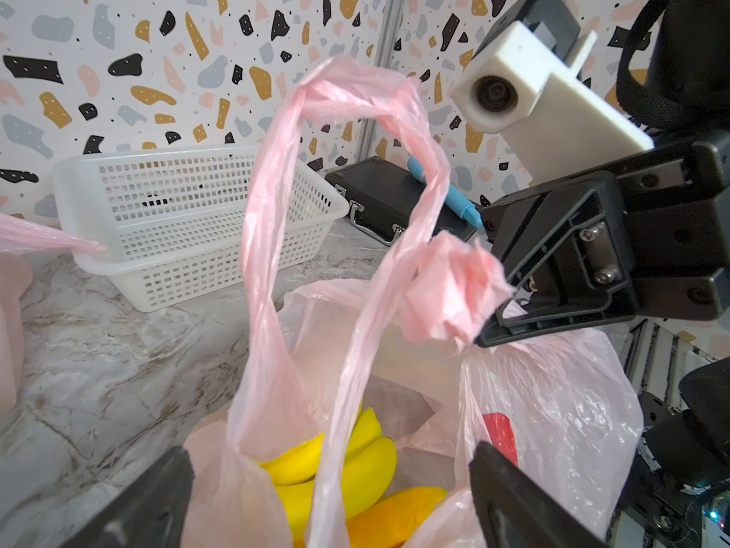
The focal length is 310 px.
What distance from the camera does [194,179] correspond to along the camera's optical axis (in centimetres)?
50.4

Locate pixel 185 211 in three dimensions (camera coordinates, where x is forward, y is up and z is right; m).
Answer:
(0.507, 0.101, -0.316)

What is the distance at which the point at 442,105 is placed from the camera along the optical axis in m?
0.749

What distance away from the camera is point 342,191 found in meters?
0.628

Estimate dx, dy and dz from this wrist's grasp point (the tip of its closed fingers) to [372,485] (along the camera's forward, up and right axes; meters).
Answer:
(0.137, -0.096, 0.015)

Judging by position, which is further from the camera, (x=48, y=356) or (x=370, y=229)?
(x=370, y=229)

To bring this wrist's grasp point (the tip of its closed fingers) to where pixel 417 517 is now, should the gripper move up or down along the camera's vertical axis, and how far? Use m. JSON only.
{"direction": "down", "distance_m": 0.122}

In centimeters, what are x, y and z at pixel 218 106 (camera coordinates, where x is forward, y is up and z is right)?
(54.8, 28.9, -27.3)

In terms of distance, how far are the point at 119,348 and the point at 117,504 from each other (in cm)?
34.4

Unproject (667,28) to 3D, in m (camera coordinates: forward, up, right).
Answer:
(0.174, 0.112, 0.146)

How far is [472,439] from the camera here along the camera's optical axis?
0.186 metres

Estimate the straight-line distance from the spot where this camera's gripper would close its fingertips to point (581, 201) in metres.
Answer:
0.141

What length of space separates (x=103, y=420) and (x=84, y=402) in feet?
0.098

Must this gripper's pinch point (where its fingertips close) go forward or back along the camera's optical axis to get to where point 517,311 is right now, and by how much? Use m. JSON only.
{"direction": "forward", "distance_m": 0.063}

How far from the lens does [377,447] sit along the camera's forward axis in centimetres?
24.8

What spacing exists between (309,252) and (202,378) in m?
0.240

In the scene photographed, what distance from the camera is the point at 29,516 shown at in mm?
205

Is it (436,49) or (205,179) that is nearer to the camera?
(205,179)

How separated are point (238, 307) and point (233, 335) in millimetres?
47

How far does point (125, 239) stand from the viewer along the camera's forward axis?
0.436m

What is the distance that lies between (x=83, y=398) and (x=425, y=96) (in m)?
0.824

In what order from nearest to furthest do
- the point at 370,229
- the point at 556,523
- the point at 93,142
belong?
the point at 556,523 < the point at 93,142 < the point at 370,229

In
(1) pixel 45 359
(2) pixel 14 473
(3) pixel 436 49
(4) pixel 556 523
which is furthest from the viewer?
(3) pixel 436 49

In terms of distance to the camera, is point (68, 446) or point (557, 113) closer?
point (557, 113)

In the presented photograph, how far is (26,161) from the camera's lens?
14.98 inches

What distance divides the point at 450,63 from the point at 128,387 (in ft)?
2.646

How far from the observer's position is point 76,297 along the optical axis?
0.349 metres
